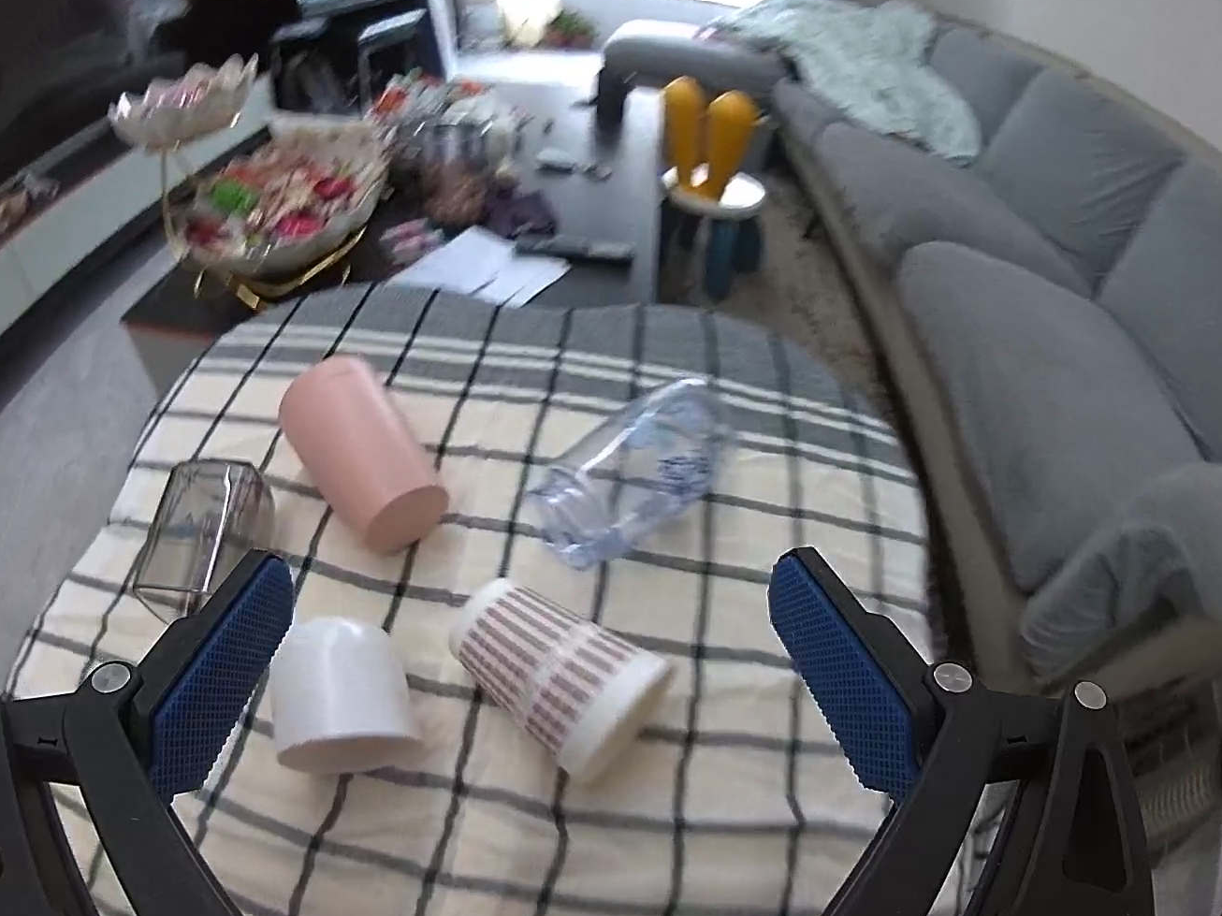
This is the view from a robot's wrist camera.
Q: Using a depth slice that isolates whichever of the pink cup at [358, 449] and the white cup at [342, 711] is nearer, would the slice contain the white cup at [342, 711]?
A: yes
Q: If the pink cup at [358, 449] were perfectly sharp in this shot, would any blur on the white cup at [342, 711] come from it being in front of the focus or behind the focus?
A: in front of the focus
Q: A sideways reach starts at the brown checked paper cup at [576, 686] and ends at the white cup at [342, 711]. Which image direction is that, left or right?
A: left
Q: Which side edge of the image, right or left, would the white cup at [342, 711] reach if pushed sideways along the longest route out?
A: right
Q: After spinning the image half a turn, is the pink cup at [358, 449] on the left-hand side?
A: no
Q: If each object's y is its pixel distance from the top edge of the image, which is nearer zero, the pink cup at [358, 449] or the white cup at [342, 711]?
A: the pink cup
